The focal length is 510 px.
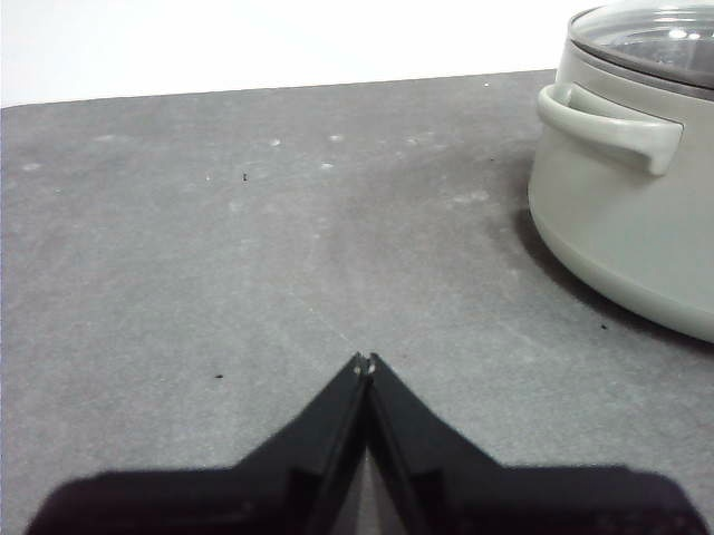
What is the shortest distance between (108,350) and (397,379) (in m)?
0.237

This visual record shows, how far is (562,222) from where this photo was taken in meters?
0.301

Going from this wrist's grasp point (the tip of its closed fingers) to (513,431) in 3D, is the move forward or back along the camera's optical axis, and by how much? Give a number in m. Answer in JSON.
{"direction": "forward", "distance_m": 0.108}

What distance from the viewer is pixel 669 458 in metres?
0.227

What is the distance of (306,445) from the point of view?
0.279 ft

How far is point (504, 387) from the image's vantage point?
0.263 metres

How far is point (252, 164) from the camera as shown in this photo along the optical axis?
495 millimetres

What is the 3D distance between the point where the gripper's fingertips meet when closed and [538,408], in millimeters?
153

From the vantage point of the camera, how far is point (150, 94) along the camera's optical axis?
27.30 inches

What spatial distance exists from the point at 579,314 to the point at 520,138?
279 mm

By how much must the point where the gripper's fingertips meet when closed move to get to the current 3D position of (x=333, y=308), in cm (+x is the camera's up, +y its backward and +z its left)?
(0.2, -18.4, 2.0)

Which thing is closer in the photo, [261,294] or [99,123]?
[261,294]

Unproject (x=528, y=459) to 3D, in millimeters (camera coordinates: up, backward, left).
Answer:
(-86, -229, -73)

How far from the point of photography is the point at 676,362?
27.3 centimetres

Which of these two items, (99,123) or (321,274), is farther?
(99,123)

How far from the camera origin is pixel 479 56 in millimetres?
737

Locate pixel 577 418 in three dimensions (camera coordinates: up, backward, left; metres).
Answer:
(-0.073, -0.246, -0.103)

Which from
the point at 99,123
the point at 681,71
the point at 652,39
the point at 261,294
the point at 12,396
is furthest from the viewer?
the point at 99,123

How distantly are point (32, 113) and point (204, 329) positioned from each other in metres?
0.520

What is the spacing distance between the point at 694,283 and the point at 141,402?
0.923 ft

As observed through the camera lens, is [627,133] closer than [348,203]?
Yes

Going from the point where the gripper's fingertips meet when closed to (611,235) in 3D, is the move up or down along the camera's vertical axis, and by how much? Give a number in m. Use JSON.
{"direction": "up", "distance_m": 0.044}

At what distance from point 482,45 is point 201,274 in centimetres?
57.2

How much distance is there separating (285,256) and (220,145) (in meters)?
0.232

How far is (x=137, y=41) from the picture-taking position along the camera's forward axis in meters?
0.650

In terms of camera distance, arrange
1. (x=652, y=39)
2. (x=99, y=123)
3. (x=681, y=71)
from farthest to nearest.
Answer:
(x=99, y=123) > (x=652, y=39) > (x=681, y=71)

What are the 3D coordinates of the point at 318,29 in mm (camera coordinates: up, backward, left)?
(320, -681, 63)
